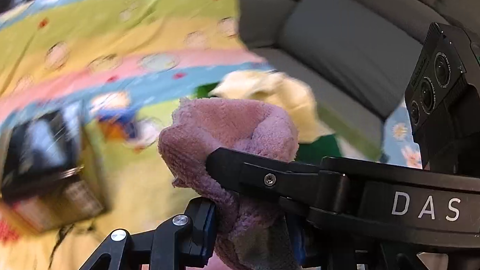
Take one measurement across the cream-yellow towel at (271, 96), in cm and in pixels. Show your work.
Actual span ≈ 15.1 cm
Opposite edges: (229, 73), (319, 122)
Span in the image = sqrt((319 - 229)^2 + (122 - 73)^2) = 102 px
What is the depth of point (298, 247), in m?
0.071
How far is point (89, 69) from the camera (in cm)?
39.7
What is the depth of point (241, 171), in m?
0.088
